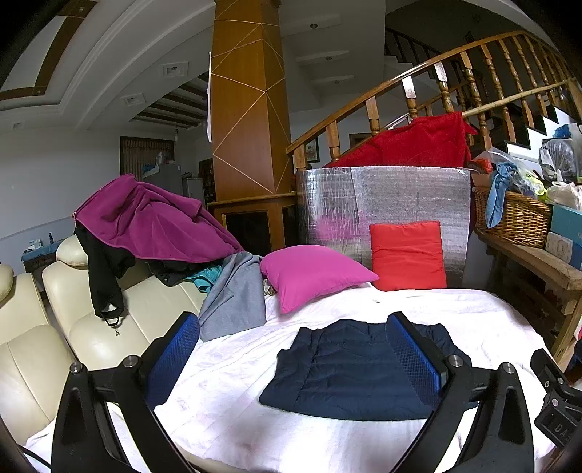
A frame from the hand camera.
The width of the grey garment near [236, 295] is 229 mm.
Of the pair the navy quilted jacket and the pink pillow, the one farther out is the pink pillow.
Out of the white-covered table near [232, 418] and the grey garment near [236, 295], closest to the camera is the white-covered table.
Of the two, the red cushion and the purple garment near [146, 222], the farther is the red cushion.
